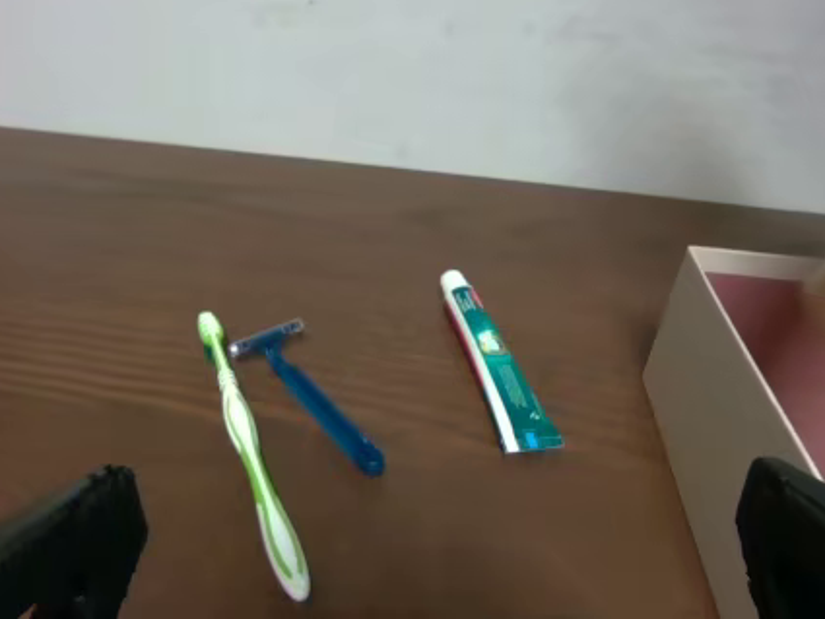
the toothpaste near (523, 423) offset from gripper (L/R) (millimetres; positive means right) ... 50
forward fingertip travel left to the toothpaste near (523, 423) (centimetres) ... 19
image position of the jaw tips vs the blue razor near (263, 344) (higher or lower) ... lower
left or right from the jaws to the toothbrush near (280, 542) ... left
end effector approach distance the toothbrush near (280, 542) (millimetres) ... 109
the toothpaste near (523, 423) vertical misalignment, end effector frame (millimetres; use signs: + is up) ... -141
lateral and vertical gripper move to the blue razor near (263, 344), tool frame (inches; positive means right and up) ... -4, -5
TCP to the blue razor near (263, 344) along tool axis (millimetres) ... 241
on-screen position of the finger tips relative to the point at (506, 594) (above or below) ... above
